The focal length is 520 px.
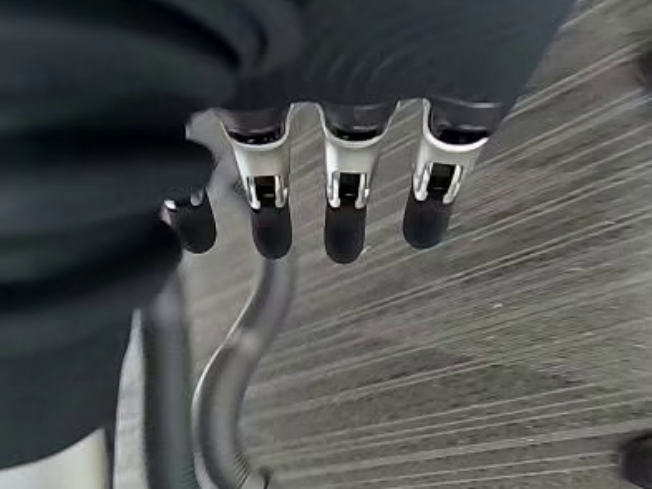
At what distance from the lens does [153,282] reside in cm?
6.7

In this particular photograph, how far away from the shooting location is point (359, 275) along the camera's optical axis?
0.71 meters

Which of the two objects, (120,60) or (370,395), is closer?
(120,60)

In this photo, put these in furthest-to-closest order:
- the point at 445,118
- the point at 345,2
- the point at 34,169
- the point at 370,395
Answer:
the point at 370,395, the point at 445,118, the point at 345,2, the point at 34,169

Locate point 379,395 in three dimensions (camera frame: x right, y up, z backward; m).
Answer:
(0.074, -0.210, -0.706)

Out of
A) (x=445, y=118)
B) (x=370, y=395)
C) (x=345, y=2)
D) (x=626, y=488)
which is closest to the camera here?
(x=345, y=2)

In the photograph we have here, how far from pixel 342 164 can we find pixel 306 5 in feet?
0.35

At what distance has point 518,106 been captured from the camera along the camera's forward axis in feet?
2.01

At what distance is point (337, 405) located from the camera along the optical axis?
0.73m

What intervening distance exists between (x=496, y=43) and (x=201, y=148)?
5.1 cm

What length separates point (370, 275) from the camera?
0.70 meters

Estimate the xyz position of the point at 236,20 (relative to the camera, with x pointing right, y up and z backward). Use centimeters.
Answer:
(-1.0, 2.4, -6.2)

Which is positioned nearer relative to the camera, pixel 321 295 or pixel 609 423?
pixel 609 423

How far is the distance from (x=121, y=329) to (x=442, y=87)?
7.0 cm

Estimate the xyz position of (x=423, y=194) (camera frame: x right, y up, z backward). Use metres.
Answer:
(0.033, 0.016, -0.183)

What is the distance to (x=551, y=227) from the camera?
60.5 centimetres

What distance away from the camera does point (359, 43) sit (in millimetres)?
80

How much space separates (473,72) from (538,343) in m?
0.58

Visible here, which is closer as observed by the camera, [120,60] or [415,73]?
[120,60]

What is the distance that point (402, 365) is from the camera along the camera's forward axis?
69.0 cm

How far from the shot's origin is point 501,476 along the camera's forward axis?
64.2cm

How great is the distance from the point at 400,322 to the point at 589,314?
0.22m
